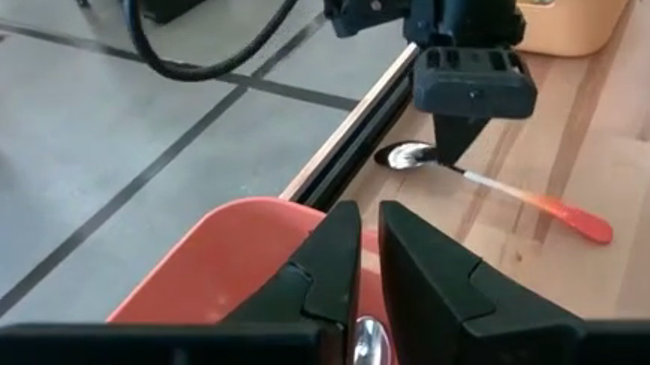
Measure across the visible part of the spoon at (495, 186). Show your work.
Actual size: about 16.1 cm
Opposite edges: (384, 147), (611, 228)
Size in the image = sqrt((611 - 384)^2 + (228 - 147)^2) = 241 px
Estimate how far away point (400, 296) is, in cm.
8.3
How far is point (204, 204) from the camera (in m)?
1.638
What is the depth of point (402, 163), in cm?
36.2
